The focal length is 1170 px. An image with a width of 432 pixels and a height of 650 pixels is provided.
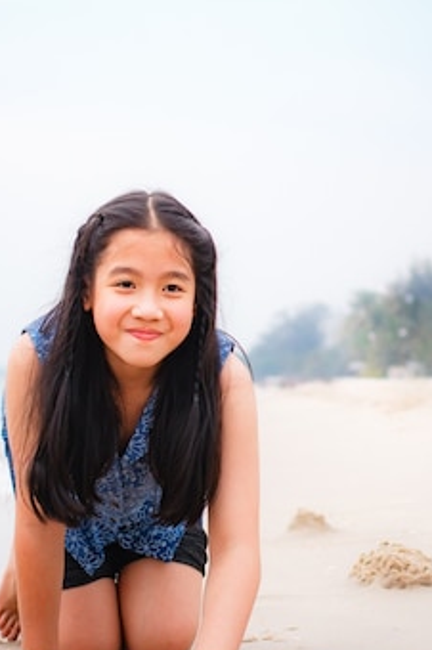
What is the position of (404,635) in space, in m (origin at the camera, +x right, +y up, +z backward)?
(0.49, -0.81, -3.09)

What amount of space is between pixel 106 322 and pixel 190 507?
21.5 inches

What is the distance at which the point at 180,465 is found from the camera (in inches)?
109

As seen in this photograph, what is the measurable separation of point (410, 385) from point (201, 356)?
2731cm

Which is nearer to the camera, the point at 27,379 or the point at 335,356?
the point at 27,379

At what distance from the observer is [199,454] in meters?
2.75

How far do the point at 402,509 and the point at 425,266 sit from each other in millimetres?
54632

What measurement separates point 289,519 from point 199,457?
345 centimetres

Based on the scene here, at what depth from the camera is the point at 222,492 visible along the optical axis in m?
2.77

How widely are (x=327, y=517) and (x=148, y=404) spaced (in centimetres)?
313

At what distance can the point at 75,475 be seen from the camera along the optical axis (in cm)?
281

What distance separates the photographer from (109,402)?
9.35 ft

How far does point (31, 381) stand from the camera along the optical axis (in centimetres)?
282

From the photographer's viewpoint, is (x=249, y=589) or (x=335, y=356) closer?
(x=249, y=589)

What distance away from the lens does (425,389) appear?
2534cm

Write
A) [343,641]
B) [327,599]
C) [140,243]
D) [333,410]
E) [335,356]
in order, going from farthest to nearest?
[335,356]
[333,410]
[327,599]
[343,641]
[140,243]

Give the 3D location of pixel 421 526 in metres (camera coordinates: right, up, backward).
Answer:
(0.89, -0.87, -5.09)

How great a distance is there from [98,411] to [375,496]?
4.01 meters

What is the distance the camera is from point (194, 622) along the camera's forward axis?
318 cm

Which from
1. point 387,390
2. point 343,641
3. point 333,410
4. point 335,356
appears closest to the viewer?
point 343,641

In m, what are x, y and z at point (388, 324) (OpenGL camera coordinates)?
(8.46, 0.05, -57.26)

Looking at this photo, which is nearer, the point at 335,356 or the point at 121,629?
the point at 121,629

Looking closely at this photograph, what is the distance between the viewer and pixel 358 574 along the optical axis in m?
3.93
